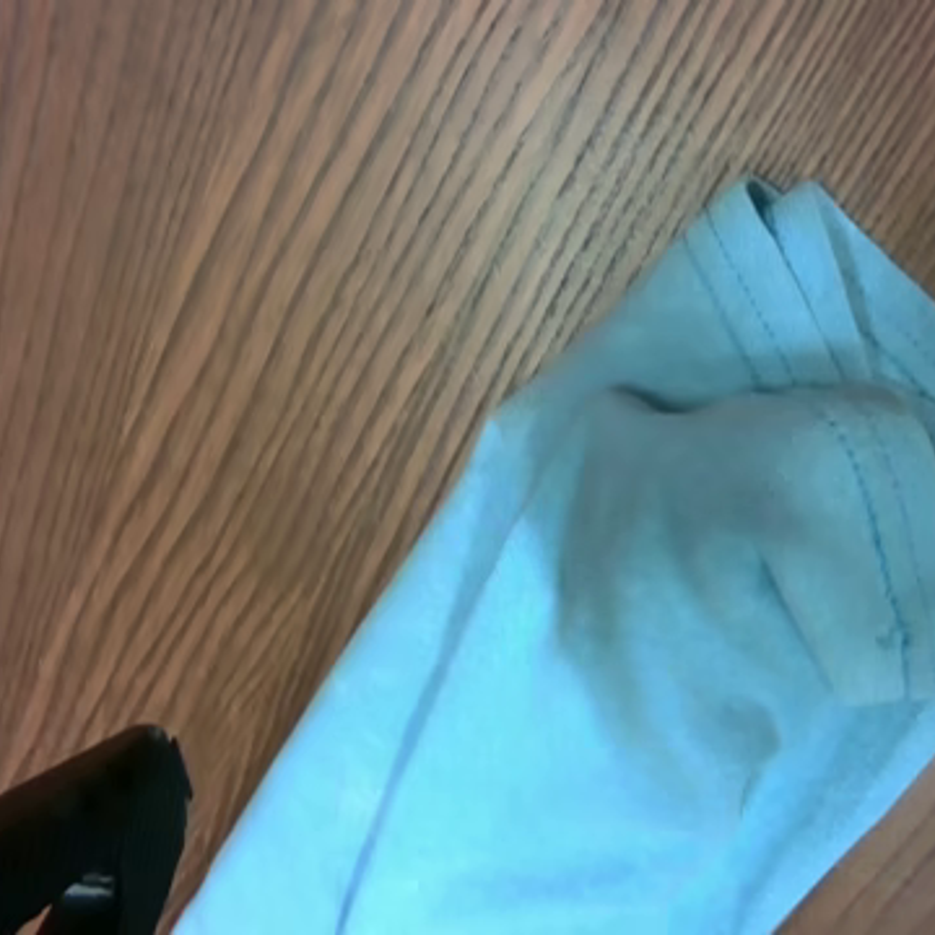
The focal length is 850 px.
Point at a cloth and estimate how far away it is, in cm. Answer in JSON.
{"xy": [777, 523], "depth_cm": 15.9}
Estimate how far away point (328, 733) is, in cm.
24.3
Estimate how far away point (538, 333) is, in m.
0.206
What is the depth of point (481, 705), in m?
0.222
